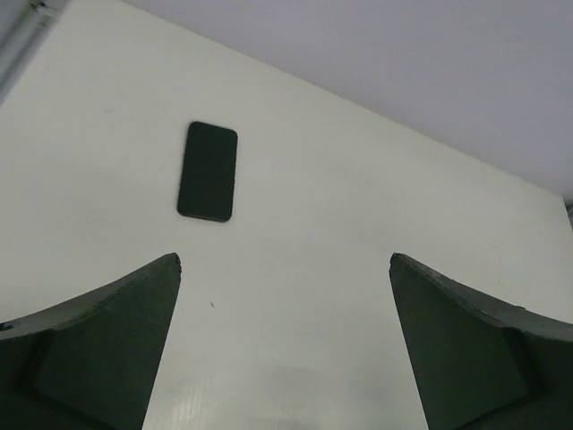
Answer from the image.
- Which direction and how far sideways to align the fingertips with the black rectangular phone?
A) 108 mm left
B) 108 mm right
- A
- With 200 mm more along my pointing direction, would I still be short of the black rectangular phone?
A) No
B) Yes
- B
